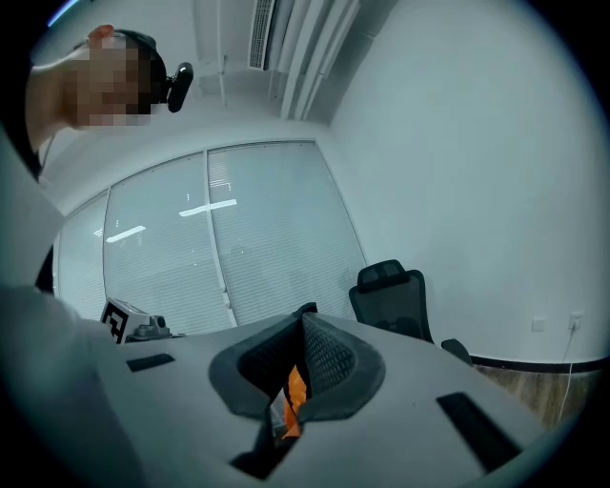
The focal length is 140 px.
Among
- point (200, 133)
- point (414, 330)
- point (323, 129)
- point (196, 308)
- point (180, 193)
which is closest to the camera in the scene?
point (414, 330)

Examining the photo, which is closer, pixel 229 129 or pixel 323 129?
pixel 229 129

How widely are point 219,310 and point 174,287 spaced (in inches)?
13.84

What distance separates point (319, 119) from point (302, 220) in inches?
57.15

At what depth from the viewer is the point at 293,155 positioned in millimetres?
1260

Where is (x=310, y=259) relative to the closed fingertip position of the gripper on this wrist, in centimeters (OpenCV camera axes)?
(4.9, 8.0, 94.3)

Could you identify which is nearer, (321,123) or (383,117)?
(383,117)

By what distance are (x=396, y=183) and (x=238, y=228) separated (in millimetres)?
1203

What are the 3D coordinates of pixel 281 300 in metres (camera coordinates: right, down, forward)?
(-0.154, 0.398, 0.923)

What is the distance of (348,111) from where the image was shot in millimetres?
1136

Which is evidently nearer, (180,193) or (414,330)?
(414,330)

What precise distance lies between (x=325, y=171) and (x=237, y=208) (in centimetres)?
88.1

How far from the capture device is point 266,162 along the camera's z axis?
116.6cm

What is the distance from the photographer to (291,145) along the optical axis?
1.293 meters

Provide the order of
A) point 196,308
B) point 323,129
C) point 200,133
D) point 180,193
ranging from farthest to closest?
point 323,129
point 200,133
point 180,193
point 196,308

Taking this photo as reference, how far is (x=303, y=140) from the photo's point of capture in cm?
133.1

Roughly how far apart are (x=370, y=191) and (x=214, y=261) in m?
1.368

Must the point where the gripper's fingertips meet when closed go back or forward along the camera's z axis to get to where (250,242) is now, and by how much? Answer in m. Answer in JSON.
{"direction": "forward", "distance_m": 0.859}

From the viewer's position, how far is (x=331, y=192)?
1.258m

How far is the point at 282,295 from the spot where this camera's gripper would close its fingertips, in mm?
896

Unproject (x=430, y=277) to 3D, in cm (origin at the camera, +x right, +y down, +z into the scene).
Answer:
(86.3, 24.8, 78.8)

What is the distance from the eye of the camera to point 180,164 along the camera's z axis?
0.951 metres

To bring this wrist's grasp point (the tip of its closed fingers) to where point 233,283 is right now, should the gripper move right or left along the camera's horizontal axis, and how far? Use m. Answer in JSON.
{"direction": "left", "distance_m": 0.461}

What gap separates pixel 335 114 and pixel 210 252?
187.8 centimetres

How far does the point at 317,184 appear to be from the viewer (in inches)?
48.82

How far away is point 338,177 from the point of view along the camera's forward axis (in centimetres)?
129.3

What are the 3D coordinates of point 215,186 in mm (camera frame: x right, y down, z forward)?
(-702, -439, 995)
